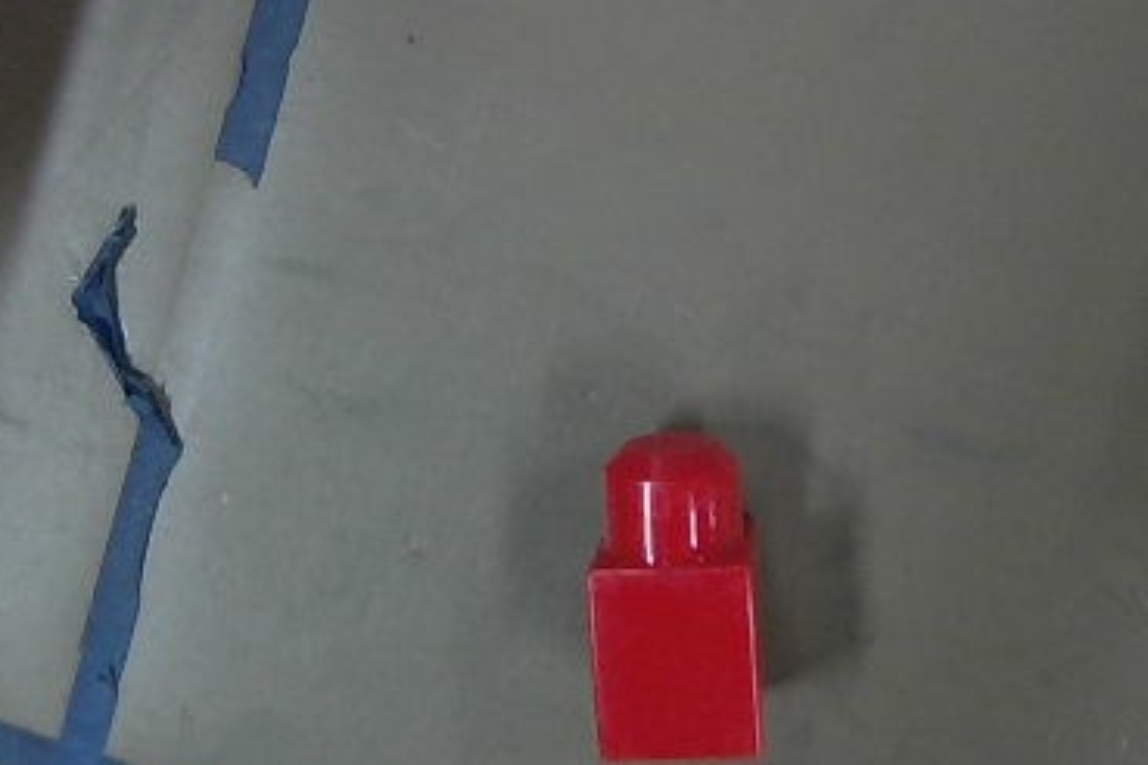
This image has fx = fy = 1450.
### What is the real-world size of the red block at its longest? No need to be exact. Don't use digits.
Six centimetres

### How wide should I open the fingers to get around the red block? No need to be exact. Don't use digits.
Three centimetres

